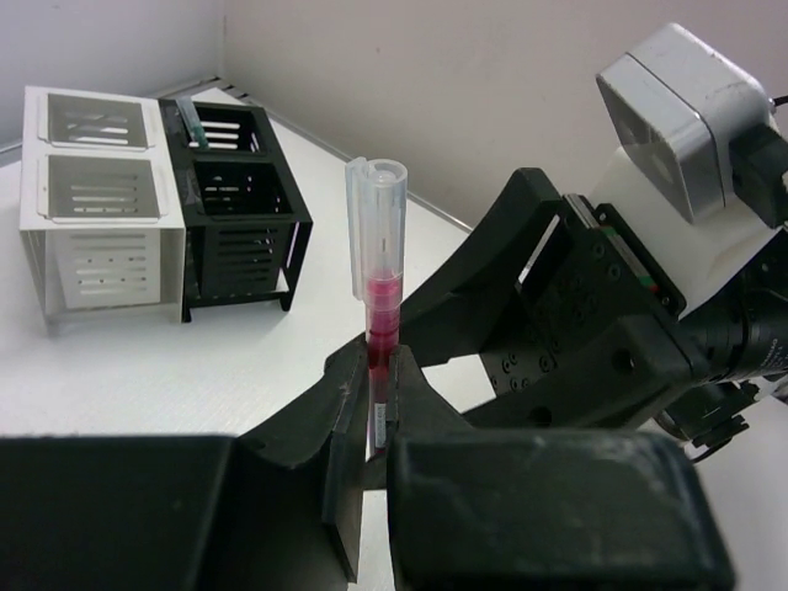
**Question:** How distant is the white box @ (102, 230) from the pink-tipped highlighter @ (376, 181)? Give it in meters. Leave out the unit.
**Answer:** 0.331

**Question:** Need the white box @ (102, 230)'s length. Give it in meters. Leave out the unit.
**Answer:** 0.207

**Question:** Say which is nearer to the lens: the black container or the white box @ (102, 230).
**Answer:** white box

